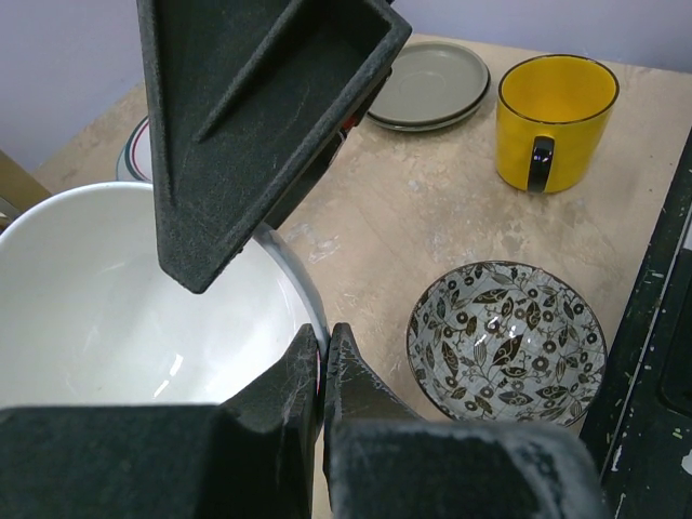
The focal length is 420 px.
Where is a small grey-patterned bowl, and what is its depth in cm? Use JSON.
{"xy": [505, 345], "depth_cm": 30.5}
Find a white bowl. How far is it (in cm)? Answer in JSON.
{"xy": [100, 329], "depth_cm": 15.5}
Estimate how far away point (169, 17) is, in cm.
9.6
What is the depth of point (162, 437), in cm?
3.2
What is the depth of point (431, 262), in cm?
36.7
